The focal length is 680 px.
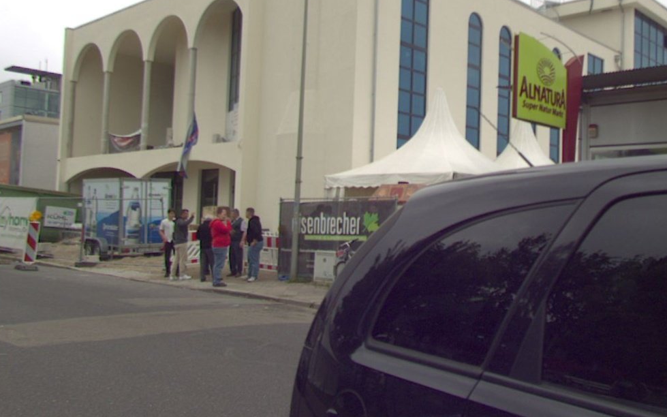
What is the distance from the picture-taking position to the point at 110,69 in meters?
37.1

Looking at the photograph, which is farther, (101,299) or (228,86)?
(228,86)

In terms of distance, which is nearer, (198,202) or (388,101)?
(388,101)

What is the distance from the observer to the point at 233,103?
32543 mm

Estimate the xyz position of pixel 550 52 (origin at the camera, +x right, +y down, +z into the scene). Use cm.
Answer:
(457, -321, 1387)

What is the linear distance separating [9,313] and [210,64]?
24256 millimetres

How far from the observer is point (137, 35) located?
1361 inches

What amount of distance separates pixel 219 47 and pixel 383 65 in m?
10.9

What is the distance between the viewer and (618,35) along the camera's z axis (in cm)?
3919

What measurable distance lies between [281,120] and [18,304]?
54.4ft

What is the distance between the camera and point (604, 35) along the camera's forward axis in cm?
3983

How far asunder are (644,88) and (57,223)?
28591 mm

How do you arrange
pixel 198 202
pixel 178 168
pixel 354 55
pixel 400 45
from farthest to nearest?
pixel 198 202 → pixel 178 168 → pixel 400 45 → pixel 354 55

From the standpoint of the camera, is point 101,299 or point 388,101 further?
point 388,101

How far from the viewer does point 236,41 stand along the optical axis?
108ft

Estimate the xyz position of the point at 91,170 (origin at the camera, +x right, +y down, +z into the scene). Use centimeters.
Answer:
(-1290, -203, 3800)

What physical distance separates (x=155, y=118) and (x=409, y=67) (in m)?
23.0

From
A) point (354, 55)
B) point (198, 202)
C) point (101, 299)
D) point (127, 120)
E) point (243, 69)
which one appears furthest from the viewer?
point (127, 120)

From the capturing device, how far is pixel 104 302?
1168 centimetres

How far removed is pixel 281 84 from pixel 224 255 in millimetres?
12425

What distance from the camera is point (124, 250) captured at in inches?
852

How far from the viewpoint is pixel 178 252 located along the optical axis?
57.9 feet

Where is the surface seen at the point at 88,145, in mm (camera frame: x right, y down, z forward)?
(-14131, -3613, 41097)
